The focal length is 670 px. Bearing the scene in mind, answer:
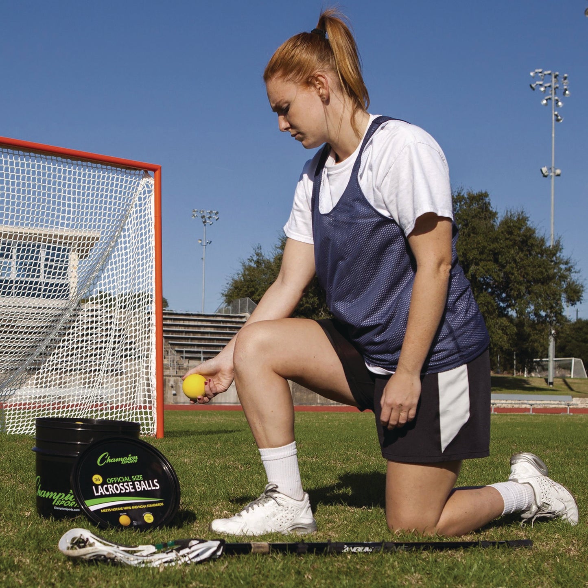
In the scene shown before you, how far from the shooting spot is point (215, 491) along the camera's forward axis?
3.91m

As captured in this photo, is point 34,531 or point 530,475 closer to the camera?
point 34,531

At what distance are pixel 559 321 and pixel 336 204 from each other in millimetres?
35570

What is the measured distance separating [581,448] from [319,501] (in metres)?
4.76

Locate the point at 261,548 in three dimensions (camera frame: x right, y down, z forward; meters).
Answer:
(-0.12, 0.93, 2.43)

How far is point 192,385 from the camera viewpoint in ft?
10.5

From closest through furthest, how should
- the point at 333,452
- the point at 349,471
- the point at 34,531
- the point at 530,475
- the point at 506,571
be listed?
the point at 506,571 < the point at 34,531 < the point at 530,475 < the point at 349,471 < the point at 333,452

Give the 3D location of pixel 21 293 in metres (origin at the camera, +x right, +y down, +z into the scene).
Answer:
(-3.06, 0.00, 7.48)

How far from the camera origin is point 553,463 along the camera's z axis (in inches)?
231

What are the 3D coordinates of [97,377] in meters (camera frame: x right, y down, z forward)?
(-2.32, 0.98, 7.88)

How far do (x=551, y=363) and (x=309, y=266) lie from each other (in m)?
40.3

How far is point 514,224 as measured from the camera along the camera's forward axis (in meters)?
35.4

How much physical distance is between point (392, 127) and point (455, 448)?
4.59 ft

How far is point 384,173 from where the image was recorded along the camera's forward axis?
279 cm

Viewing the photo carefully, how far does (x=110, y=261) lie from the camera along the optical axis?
8047mm

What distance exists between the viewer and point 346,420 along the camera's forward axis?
14203mm

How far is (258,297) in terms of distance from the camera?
156 feet

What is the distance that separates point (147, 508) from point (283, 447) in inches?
25.8

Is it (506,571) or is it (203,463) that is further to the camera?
(203,463)

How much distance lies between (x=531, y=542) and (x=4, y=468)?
12.0ft

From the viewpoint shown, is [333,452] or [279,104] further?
[333,452]

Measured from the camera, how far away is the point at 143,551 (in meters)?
2.27

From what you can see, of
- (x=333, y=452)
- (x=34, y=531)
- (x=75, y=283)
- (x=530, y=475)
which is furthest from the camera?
(x=75, y=283)
